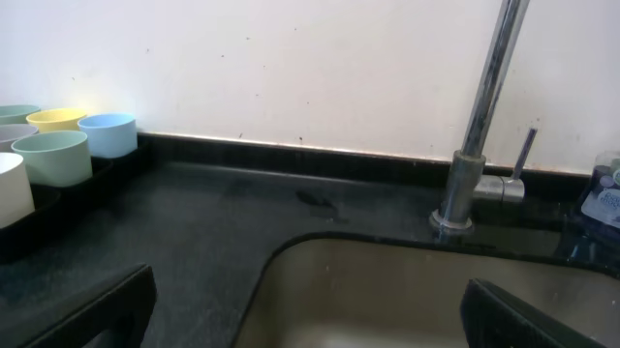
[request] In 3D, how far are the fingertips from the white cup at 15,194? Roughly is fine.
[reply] 38 cm
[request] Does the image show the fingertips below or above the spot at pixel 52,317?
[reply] above
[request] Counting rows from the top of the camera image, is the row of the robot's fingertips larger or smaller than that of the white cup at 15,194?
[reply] larger
